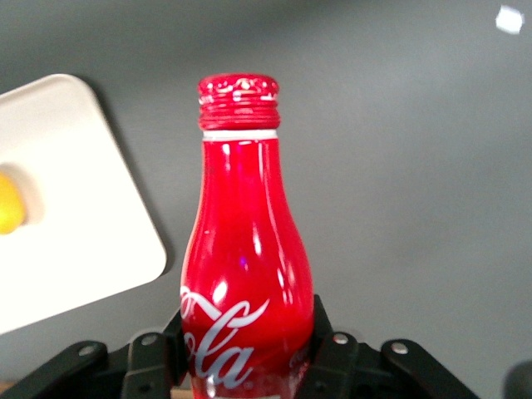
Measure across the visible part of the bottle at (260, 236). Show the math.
Actual size ≈ 3.6 cm
Edge pixels: (190, 236), (299, 236)
Size in the image = 299 − 190 = 109 px
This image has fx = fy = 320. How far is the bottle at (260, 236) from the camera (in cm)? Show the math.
Distance from the camera = focal length × actual size / size in the image = 320 × 3.6 / 109 = 10.6 cm
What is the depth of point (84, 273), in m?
0.413
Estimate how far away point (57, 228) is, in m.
0.400
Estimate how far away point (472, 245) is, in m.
0.414
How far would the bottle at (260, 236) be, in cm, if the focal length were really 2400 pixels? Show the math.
Distance from the camera = focal length × actual size / size in the image = 2400 × 3.6 / 109 = 79.3 cm
